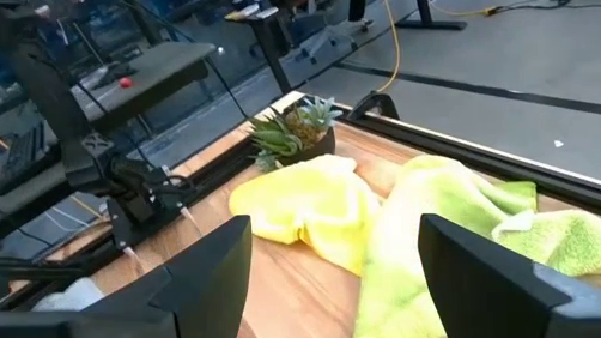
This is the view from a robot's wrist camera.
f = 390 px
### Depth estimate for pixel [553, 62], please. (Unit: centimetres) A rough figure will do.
211 cm

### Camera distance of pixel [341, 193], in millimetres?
481 mm

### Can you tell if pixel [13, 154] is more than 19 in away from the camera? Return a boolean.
true

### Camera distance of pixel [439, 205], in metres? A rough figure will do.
0.42 m

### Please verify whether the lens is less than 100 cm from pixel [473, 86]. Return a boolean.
false

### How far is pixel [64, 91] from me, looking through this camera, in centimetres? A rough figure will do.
56 cm

